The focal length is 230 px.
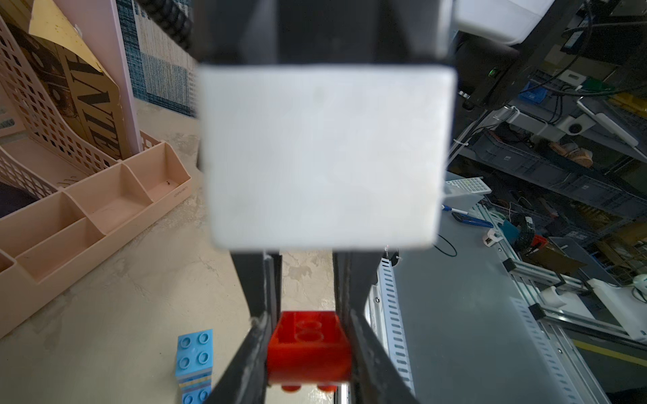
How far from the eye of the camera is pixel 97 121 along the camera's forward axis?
0.357 meters

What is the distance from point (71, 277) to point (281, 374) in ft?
1.265

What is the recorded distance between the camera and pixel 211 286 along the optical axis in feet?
1.213

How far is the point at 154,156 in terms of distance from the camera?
40.6 cm

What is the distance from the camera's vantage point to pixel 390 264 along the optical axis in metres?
0.525

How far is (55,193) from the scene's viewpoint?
28.9 centimetres

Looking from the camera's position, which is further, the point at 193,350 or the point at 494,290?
the point at 494,290

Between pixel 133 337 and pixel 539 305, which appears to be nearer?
pixel 133 337

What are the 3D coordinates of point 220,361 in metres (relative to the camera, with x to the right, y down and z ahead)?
(-0.126, 0.211, 0.308)

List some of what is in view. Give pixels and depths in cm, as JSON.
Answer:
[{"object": "red brick", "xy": [307, 344], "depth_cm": 8.4}]

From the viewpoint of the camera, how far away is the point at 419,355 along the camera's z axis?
15.88 inches

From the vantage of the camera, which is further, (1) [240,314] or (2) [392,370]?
(1) [240,314]

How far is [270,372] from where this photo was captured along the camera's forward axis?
80mm

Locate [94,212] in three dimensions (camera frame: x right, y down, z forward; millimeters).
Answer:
(-325, 23, 336)

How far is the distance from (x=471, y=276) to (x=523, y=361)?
0.566 ft

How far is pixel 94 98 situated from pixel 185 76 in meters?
0.371

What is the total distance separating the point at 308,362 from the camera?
8.1 centimetres

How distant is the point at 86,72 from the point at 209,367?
0.388 m
